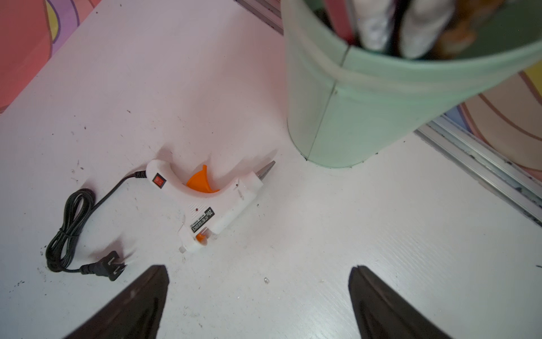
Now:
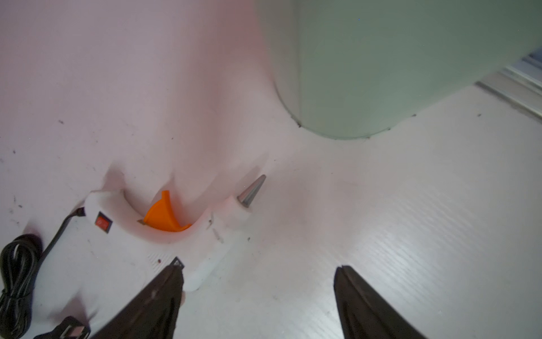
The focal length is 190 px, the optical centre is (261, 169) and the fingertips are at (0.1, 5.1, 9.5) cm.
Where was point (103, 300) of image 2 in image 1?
[139, 244]
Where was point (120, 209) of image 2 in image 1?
[171, 174]
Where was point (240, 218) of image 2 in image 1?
[256, 185]
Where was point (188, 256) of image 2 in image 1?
[218, 207]
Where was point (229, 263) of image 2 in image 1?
[242, 220]
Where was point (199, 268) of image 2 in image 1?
[225, 216]
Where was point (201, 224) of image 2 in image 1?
[229, 186]
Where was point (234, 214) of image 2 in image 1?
[253, 182]
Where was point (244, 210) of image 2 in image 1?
[259, 180]
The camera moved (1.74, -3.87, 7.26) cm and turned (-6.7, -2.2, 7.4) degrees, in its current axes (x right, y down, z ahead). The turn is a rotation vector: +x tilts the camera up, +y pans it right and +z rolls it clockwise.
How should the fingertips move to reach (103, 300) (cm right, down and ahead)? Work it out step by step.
Match in image 1: (139, 244)
Lens distortion: small
Corrected for the turn = (139, 244) rotated by (6.7, 2.2, -7.4) degrees = (162, 232)
Parallax in y = 232 − 300 = -68 px
Pixels from centre = 232 − 169 = 63 px
Depth = (focal length × move down − pixels from centre × move ahead) / parallax = (190 × (-3.87) − 63 × 7.26) / (-68) = (-735.3 − 457.38) / (-68) = -1192.68 / (-68) = 17.5 cm
Right of the camera ≈ -14.7 cm
Down from the camera ≈ 11.3 cm
Offset = (right, down, depth) − fingertips = (-14.7, 11.3, 17.5) − (0.1, 5.1, 9.5) = (-14.8, 6.2, 8.0) cm
Between the fingers? no
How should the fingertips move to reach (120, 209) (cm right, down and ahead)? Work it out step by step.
Match in image 1: (171, 174)
Lens distortion: small
Corrected for the turn = (171, 174) rotated by (6.7, 2.2, -7.4) degrees = (180, 163)
Parallax in x = 180 − 120 = 60 px
Pixels from centre = 180 − 261 = -81 px
Depth = (focal length × move right − pixels from centre × move ahead) / parallax = (190 × 1.74 − (-81) × 7.26) / 60 = (330.6 − (-588.06)) / 60 = 918.66 / 60 = 15.3 cm
Right of the camera ≈ -11.4 cm
Down from the camera ≈ 3.0 cm
Offset = (right, down, depth) − fingertips = (-11.4, 3.0, 15.3) − (0.1, 5.1, 9.5) = (-11.5, -2.1, 5.8) cm
Between the fingers? no
